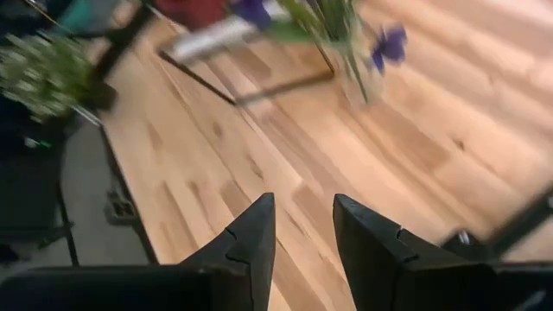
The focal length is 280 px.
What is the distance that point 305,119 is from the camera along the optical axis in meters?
0.455

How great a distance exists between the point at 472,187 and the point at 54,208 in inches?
115.53

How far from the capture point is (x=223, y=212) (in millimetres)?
485

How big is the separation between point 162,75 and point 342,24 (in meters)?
0.527

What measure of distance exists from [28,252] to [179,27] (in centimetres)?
268.8

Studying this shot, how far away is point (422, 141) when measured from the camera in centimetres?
36.0

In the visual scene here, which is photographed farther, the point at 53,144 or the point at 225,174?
the point at 53,144

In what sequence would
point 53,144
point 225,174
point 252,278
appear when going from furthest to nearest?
point 53,144 → point 225,174 → point 252,278

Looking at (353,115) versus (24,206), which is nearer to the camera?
(353,115)

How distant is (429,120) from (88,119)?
81.4 cm

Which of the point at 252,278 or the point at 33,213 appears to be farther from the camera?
the point at 33,213

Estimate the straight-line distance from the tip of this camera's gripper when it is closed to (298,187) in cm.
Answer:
32.1

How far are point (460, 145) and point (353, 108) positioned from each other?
0.149 meters

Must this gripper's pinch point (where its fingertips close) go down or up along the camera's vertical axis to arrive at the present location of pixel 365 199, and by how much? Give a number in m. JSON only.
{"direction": "down", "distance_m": 0.041}

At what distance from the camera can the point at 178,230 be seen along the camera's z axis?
0.521 metres

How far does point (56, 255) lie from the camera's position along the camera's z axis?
2094 mm

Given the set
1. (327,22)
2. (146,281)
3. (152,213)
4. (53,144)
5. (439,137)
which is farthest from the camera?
(53,144)

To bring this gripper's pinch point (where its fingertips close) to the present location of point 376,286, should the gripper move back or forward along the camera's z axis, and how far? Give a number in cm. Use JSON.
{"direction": "back", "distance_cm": 4.0}

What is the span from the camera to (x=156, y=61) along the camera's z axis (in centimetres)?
69.9

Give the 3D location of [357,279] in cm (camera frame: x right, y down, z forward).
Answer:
(2.2, 3.7, 8.2)

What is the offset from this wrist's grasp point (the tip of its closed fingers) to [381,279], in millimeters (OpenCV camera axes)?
(13, 11, -43)

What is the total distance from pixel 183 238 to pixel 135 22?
0.608 metres

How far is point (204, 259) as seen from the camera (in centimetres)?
6.0

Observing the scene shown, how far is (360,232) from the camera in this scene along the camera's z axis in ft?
0.253

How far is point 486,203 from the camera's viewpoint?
1.016ft

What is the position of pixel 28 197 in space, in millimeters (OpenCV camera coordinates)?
(-2008, 330, 2187)

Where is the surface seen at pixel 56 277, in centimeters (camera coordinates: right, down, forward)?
(-2.9, 1.6, 3.5)
